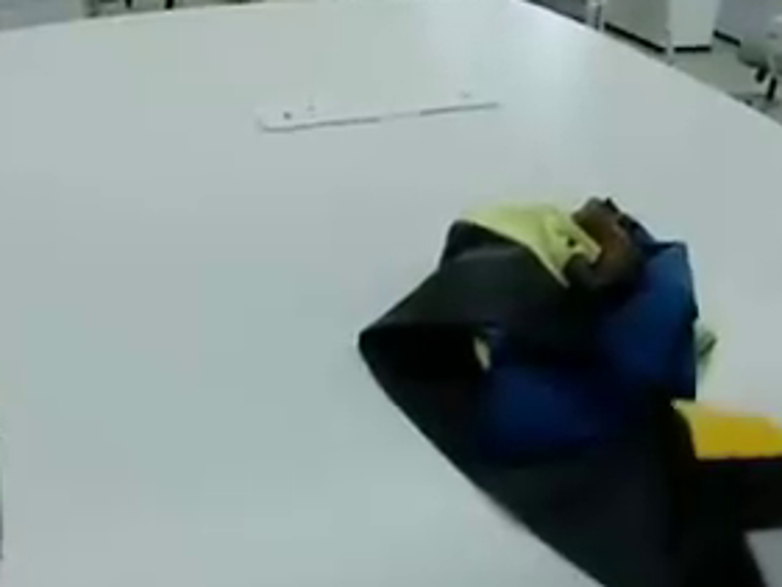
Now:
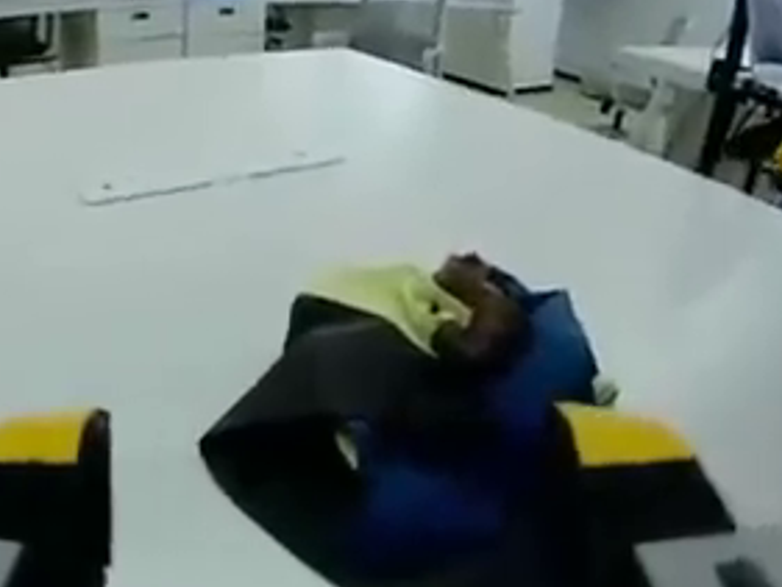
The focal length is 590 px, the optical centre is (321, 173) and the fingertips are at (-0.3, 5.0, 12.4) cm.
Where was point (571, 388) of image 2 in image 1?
[675, 330]
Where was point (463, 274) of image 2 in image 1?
[598, 216]
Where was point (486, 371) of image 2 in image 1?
[604, 302]
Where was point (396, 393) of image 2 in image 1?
[529, 313]
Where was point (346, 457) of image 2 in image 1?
[480, 359]
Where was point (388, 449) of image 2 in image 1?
[516, 358]
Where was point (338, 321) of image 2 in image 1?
[487, 246]
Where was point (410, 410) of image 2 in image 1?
[539, 329]
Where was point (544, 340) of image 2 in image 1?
[657, 282]
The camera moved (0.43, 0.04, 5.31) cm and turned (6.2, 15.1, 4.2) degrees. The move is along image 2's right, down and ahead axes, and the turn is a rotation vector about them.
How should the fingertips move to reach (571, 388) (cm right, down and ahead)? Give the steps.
Match in image 1: (675, 330)
Lens distortion: too large to triangulate
Depth by eye ≈ 26.0 cm
Right of the camera ≈ 12.4 cm
Down from the camera ≈ 10.6 cm
From the fingertips = (right, down, depth) - fingertips = (12.4, 10.6, 26.0) - (-0.3, 5.0, 12.4) = (12.7, 5.6, 13.6) cm
Between the fingers? no
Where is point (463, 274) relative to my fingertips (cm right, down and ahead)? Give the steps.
Match in image 1: (598, 216)
Lens distortion: too large to triangulate
Depth by eye ≈ 33.9 cm
Right of the camera ≈ 8.4 cm
Down from the camera ≈ 5.9 cm
From the fingertips = (right, down, depth) - fingertips = (8.4, 5.9, 33.9) - (-0.3, 5.0, 12.4) = (8.7, 0.9, 21.5) cm
Between the fingers? no
